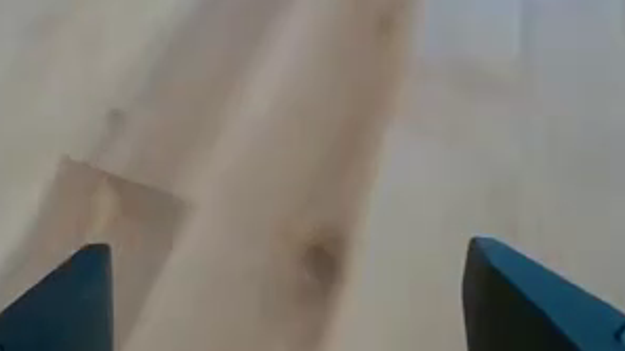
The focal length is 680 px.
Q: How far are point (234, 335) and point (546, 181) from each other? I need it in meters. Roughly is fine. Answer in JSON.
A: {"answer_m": 0.12}
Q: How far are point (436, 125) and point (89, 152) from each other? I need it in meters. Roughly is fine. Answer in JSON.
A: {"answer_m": 0.11}
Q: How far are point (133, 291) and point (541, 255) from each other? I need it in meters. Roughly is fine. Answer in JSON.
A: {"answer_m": 0.11}
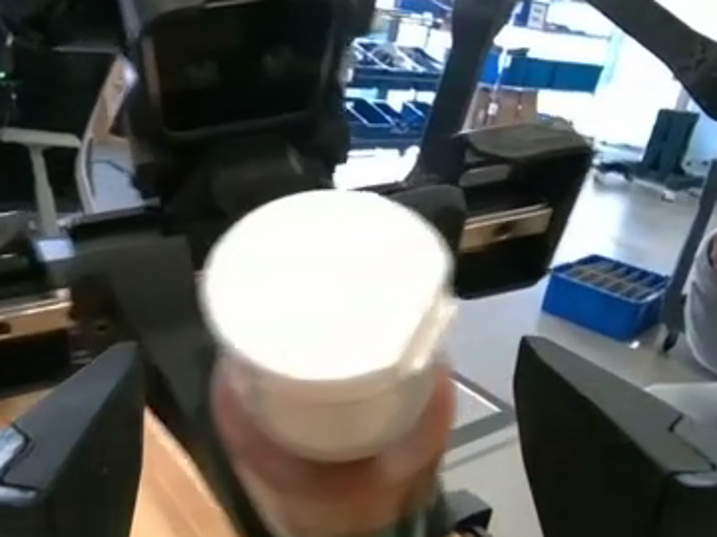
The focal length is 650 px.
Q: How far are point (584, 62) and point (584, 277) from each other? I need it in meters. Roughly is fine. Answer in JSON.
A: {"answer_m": 2.60}
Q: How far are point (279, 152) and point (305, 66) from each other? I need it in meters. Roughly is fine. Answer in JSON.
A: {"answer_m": 0.02}
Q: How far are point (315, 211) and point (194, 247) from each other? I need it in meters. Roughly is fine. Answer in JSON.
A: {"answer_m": 0.09}
